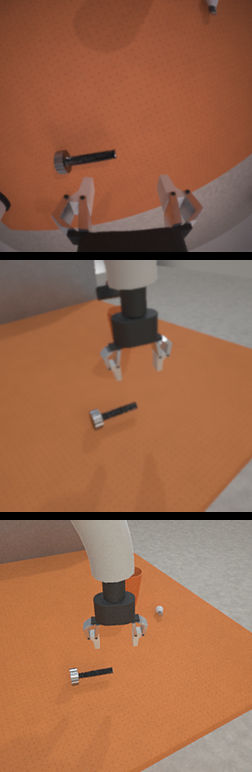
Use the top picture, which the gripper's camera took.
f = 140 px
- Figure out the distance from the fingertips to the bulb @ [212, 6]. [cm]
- It's 29 cm.
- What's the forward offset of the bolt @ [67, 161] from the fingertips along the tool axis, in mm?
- 63 mm along the approach axis.
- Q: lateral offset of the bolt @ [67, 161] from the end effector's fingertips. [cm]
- Approximately 9 cm to the left.
